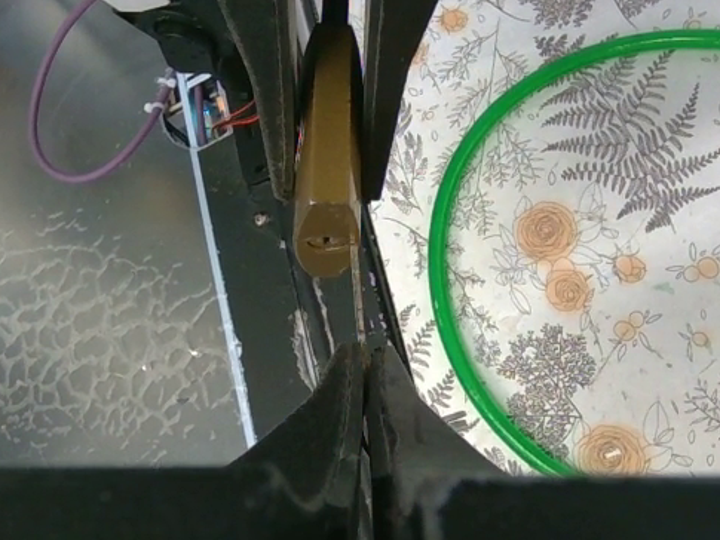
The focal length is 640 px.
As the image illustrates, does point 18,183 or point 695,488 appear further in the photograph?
point 18,183

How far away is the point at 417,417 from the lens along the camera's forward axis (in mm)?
97

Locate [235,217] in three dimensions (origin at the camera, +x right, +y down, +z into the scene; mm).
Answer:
(-99, -42, 512)

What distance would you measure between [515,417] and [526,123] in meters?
0.20

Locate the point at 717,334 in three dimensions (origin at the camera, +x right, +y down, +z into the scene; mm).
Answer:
(210, 38, 370)

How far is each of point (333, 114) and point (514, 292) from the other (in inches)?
11.92

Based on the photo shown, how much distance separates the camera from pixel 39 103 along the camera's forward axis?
2.064ft

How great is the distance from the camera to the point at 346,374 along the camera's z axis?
11.8cm

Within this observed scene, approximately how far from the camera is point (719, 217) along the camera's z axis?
37.9cm

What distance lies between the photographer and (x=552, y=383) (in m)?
0.40

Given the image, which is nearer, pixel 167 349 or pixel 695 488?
pixel 695 488

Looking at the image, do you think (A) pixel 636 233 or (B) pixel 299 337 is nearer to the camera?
(A) pixel 636 233

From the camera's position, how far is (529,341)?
411 mm

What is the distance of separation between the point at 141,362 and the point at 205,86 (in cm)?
23.8

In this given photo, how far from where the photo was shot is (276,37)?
130mm

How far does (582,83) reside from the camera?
1.395 ft

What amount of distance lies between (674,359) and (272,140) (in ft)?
1.04
